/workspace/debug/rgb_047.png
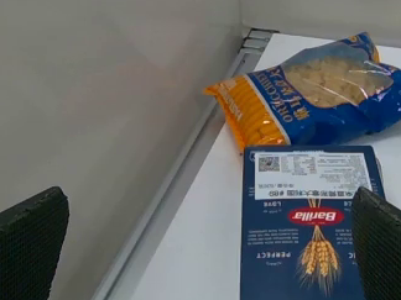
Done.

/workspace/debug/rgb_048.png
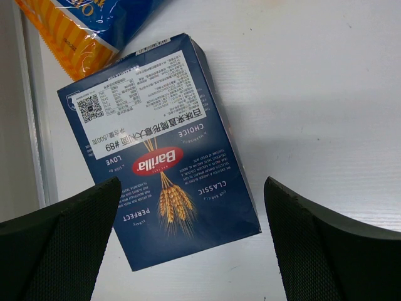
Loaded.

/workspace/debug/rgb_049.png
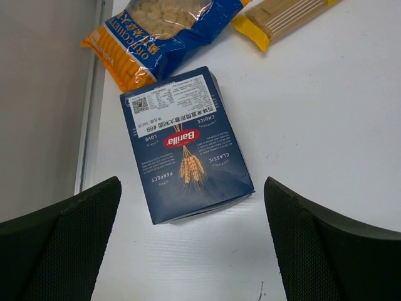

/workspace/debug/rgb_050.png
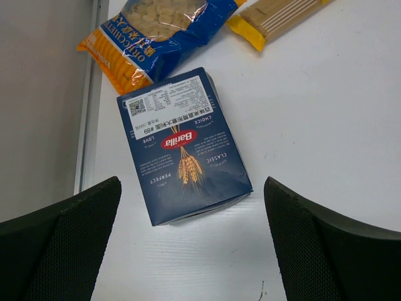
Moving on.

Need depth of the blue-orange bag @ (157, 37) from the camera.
406 millimeters

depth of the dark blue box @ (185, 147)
330 millimeters

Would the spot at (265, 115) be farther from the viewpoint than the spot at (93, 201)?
yes

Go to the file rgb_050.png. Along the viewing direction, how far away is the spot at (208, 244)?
369 millimeters

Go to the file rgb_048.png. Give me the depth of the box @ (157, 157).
229 millimeters

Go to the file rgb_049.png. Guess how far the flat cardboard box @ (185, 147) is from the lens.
329 millimeters

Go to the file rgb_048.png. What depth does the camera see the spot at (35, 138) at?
343 millimeters

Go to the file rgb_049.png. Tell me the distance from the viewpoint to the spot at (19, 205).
354 millimeters

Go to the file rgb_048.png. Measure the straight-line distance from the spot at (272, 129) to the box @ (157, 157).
141 millimeters

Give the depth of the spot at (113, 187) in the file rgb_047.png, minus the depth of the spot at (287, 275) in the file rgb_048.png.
466 millimeters

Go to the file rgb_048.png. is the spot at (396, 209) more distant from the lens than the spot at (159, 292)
no

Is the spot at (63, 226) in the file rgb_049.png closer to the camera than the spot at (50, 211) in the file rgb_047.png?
yes

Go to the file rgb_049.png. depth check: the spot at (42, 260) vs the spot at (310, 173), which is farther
the spot at (310, 173)

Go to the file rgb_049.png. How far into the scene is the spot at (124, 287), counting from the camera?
367 millimeters

